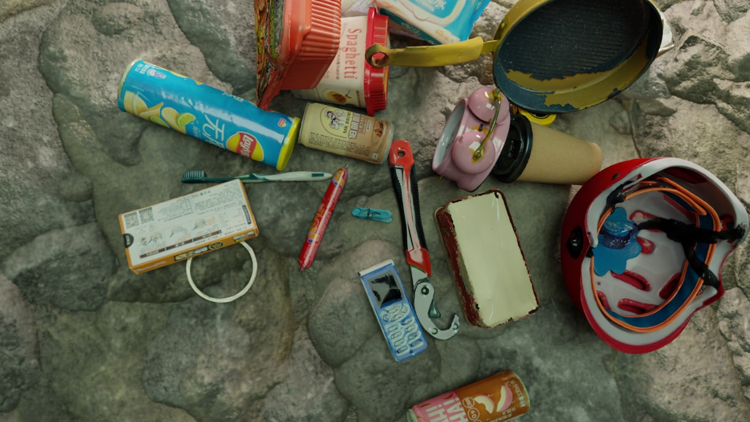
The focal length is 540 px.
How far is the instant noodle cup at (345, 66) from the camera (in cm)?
69.2
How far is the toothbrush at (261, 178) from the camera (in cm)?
69.7
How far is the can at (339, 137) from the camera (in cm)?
70.0
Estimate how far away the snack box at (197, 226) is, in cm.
66.0
